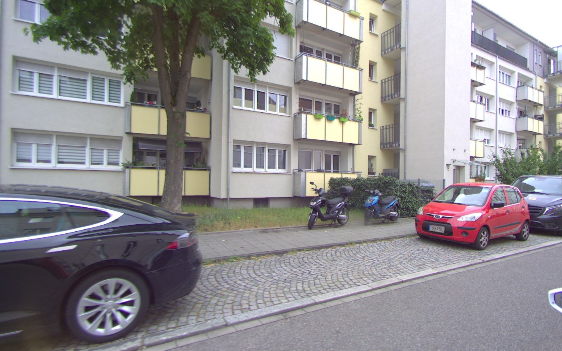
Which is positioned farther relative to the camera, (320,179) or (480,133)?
(480,133)

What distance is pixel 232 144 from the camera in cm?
1358

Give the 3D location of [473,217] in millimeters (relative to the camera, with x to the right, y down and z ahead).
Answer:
(4443, 902, 6738)

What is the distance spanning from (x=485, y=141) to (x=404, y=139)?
1415 cm

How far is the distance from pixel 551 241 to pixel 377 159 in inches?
411

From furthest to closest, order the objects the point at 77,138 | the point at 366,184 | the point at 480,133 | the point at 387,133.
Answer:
the point at 480,133 > the point at 387,133 > the point at 77,138 > the point at 366,184

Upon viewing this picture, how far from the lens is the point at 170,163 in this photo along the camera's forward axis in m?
8.64

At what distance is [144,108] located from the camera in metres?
12.9

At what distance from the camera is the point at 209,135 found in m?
14.0

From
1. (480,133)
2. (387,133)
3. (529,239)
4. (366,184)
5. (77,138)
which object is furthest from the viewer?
(480,133)

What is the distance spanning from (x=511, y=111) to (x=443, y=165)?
18998mm

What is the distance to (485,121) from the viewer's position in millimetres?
24378

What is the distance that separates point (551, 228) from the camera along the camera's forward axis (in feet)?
29.8

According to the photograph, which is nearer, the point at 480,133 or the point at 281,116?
the point at 281,116

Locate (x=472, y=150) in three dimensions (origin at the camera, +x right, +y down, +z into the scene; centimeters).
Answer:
(1436, -200, 2187)

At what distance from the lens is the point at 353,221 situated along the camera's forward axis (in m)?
9.37

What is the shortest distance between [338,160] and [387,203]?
7.33 m

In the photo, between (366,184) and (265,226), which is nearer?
(265,226)

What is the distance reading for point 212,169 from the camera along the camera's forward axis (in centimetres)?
1352

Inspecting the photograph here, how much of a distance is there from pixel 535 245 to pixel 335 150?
10.7 m

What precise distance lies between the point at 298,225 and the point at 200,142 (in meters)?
8.56

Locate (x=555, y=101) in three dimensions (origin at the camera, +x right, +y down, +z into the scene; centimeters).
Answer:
(3036, -820, 3211)

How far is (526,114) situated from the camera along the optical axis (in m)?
26.5
